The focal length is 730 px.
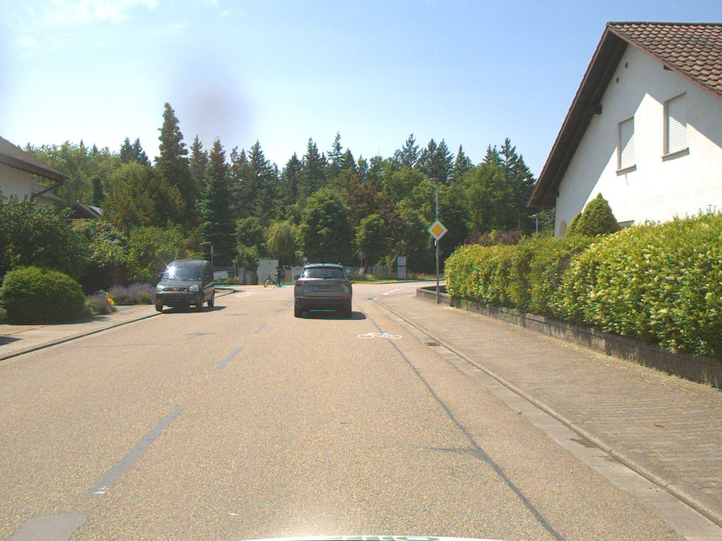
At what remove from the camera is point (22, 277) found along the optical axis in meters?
19.7

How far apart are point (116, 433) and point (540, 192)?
22500mm

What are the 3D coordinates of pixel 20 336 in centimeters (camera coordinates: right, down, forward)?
(-765, 141, 1617)

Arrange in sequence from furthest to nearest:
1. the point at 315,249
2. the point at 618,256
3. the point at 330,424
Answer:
the point at 315,249, the point at 618,256, the point at 330,424

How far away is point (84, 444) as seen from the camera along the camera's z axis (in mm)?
6312

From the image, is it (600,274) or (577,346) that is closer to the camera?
(600,274)

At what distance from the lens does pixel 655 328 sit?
10.2m

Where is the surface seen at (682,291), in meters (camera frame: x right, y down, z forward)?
(3.92, 0.24, 8.98)

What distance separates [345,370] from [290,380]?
1.29 meters

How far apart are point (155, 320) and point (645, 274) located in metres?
15.2

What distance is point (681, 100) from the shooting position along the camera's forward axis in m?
17.9

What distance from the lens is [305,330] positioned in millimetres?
17488

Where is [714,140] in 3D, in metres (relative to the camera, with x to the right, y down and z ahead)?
(7.79, -2.73, 16.26)

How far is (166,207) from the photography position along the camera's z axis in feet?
150

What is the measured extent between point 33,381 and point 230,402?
355 cm

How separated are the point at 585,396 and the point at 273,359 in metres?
5.28

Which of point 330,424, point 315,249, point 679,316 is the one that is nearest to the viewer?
point 330,424

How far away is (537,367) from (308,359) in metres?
3.66

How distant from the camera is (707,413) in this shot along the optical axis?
7437mm

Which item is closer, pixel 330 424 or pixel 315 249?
pixel 330 424

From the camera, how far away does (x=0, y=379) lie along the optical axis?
1031cm

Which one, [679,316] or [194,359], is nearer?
[679,316]

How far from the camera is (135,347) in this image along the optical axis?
14.2m
